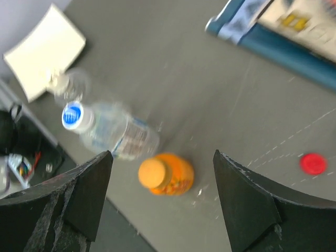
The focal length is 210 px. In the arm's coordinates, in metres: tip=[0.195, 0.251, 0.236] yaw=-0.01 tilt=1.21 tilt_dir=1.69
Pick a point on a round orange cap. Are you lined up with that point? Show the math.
Round orange cap: at (152, 173)
Going straight down, the gripper lands at: (205, 178)
Offset right in the picture ≈ -0.050 m
Offset up in the picture ≈ -0.001 m
Picture right, in the arm's axes = (cos(yaw), sin(yaw)) = (cos(-0.01), sin(-0.01)) = (1.000, -0.010)
Picture up, in the arm's axes = (-sin(yaw), cos(yaw)) = (0.010, 1.000)
Move = offset right · picture right + offset up · picture up = -0.050 · (1.000, -0.010) + (-0.001) · (0.010, 1.000) = (-0.050, -0.001) m
Goal = tip + move = (0.195, 0.251) + (-0.050, -0.001) = (0.145, 0.250) m
Distance to move = √((-0.050)² + (-0.001)²) = 0.050 m
Lined up (within 0.02 m)? 0.050 ≥ 0.02, so no
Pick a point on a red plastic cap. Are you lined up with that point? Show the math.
Red plastic cap: at (313, 163)
Going straight down, the gripper lands at: (205, 178)
Offset right in the picture ≈ 0.162 m
Offset up in the picture ≈ 0.016 m
Picture right, in the arm's axes = (cos(yaw), sin(yaw)) = (cos(-0.01), sin(-0.01)) = (1.000, -0.010)
Picture up, in the arm's axes = (-sin(yaw), cos(yaw)) = (0.010, 1.000)
Move = offset right · picture right + offset up · picture up = 0.162 · (1.000, -0.010) + 0.016 · (0.010, 1.000) = (0.162, 0.014) m
Goal = tip + move = (0.195, 0.251) + (0.162, 0.014) = (0.357, 0.265) m
Distance to move = √(0.162² + 0.014²) = 0.163 m
Lined up (within 0.02 m)? 0.163 ≥ 0.02, so no
